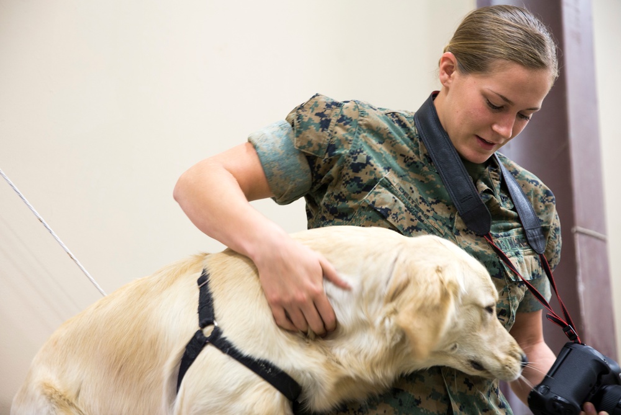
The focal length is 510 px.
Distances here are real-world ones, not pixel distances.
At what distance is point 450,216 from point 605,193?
96.4 inches

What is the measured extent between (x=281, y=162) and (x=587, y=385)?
2.78 ft

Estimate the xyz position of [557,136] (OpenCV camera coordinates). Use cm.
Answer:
(131, -38, 272)

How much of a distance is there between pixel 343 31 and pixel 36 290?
1722 millimetres

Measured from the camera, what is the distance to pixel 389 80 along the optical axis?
262 cm

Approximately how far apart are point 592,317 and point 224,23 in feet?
7.77

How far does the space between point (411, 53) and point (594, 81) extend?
3.55ft

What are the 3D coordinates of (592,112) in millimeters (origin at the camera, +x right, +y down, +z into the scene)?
(1555, -525, 2830)

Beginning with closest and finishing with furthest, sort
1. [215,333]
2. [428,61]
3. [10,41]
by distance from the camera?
[215,333], [10,41], [428,61]

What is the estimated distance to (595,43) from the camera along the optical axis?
316cm

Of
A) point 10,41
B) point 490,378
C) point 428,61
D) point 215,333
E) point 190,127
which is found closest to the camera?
point 215,333

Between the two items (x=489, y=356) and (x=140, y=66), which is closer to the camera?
(x=489, y=356)

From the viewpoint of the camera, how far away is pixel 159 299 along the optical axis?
3.31ft

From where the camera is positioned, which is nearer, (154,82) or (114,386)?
(114,386)

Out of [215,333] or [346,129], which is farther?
[346,129]

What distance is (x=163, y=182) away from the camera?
184 cm

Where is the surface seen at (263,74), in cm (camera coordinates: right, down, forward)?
(-20, -56, 214)

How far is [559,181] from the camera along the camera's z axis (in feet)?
9.01

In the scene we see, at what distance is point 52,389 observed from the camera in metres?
1.02

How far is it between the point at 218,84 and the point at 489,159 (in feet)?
3.71

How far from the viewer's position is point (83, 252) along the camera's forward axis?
65.3 inches

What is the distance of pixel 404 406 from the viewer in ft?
3.43

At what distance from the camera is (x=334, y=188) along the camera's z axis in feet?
3.86
